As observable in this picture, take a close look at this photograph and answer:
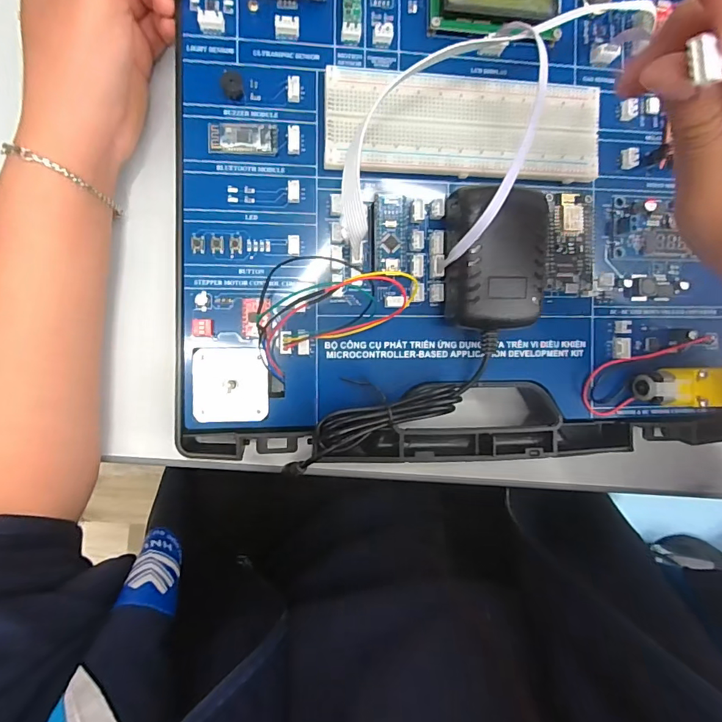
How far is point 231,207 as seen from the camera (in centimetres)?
24.2

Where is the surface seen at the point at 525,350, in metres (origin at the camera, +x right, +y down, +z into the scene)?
(0.102, -0.007, 0.274)

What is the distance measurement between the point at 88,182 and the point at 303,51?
0.139m

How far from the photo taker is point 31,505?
222 mm

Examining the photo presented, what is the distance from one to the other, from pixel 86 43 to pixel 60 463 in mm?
209

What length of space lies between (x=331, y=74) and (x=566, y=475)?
1.003 feet

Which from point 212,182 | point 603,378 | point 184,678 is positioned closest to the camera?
point 184,678

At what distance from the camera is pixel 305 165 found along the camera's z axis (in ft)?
0.806

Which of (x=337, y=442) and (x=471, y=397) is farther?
(x=471, y=397)

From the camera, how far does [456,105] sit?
0.811 ft

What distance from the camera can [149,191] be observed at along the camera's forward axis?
0.271 m

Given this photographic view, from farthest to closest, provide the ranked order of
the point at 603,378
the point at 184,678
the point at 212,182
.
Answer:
the point at 603,378
the point at 212,182
the point at 184,678

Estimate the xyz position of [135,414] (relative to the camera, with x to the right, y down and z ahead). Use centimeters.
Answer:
(-14.8, 3.5, 28.2)

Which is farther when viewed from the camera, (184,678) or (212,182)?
(212,182)

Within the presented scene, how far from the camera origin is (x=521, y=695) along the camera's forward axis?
0.647ft

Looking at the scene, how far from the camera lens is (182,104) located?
23.3cm

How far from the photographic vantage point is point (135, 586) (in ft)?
0.745

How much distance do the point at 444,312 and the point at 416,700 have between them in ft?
0.637

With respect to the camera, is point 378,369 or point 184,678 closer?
point 184,678

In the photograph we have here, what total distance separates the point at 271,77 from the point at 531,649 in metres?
0.323

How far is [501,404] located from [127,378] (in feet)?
0.834

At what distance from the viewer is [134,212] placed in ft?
0.885

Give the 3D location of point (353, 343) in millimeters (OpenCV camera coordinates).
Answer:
(-5, -11, 259)
